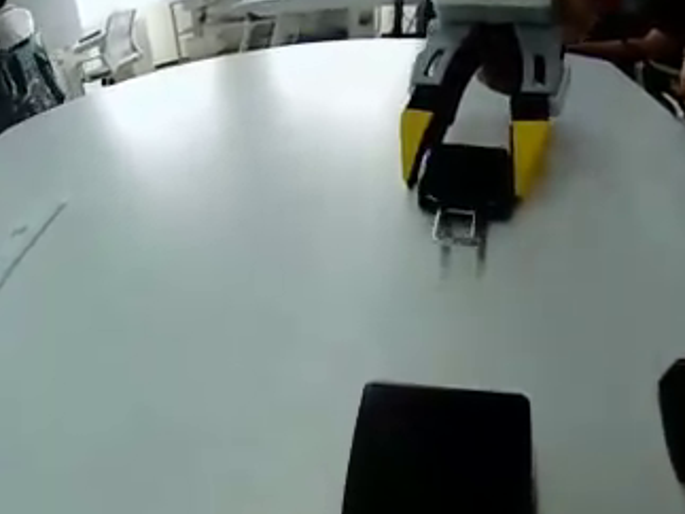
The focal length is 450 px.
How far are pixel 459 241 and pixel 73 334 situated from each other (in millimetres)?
205

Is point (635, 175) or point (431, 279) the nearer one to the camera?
point (431, 279)

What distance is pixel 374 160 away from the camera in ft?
0.963

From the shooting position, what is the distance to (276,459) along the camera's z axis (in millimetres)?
139

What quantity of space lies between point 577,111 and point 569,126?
49mm

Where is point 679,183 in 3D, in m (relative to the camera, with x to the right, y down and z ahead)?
(0.239, -0.068, 0.260)

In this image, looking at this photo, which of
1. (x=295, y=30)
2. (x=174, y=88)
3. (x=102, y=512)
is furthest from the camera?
(x=295, y=30)

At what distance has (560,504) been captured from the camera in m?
0.112

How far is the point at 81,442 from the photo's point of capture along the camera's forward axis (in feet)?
0.503

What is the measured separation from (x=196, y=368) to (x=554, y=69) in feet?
0.837

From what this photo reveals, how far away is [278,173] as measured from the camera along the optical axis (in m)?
0.296

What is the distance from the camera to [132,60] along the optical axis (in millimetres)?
3297

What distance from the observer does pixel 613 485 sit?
0.113 m

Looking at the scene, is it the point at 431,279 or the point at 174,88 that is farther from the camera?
the point at 174,88

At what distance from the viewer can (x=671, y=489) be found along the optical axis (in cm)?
10.6

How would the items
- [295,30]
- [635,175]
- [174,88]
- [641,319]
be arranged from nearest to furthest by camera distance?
[641,319] < [635,175] < [174,88] < [295,30]

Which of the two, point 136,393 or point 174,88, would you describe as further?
point 174,88

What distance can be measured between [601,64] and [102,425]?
2.248 feet

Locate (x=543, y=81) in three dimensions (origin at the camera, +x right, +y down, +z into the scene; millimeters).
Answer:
(116, -113, 242)

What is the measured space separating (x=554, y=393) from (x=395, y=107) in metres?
0.292

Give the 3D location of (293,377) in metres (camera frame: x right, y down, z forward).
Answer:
(-0.019, 0.045, 0.165)

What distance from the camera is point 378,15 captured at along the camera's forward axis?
103.90 inches

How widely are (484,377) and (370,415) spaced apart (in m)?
0.067
